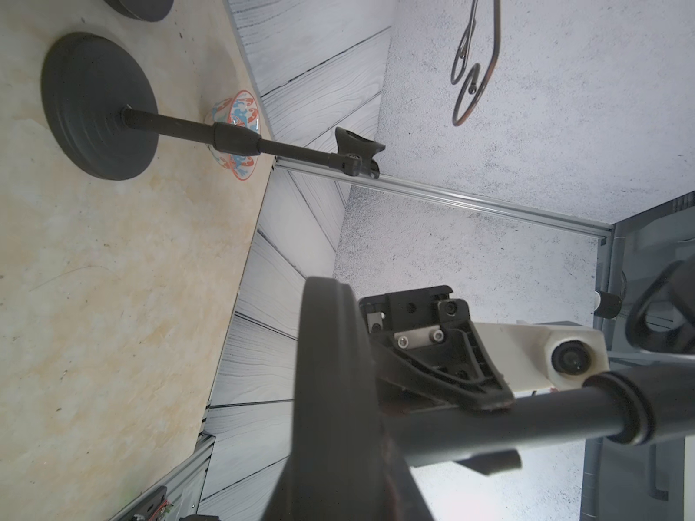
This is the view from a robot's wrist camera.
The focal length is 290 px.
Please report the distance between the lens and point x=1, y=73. 201 mm
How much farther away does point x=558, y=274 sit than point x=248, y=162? 329 mm
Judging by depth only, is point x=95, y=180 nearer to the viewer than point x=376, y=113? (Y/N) Y
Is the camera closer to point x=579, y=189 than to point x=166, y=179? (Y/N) N
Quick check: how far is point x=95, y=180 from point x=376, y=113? 515 mm
